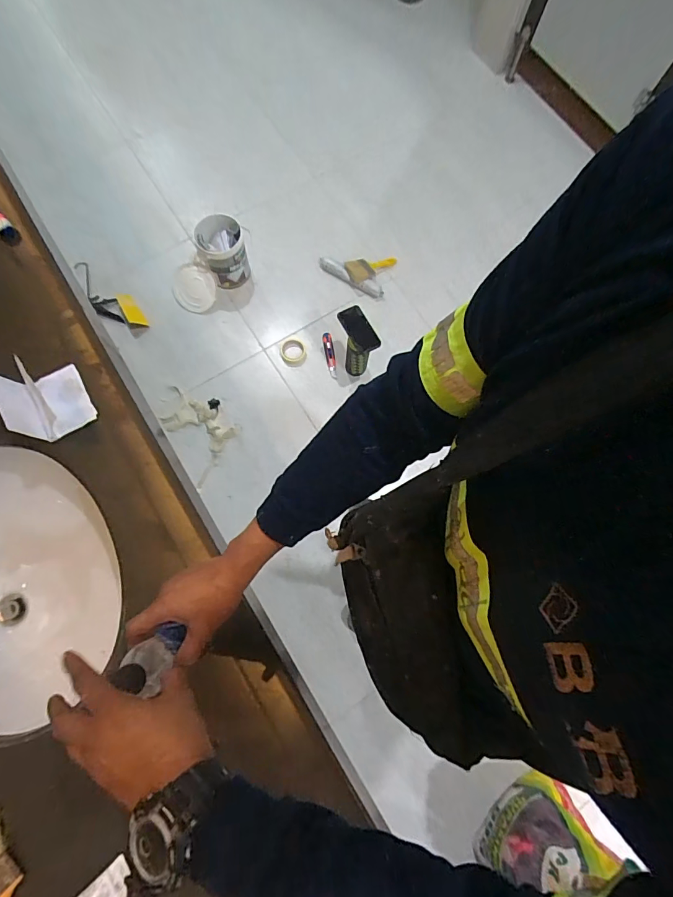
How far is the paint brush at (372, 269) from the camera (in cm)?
167.4
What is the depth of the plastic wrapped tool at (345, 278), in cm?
166.9
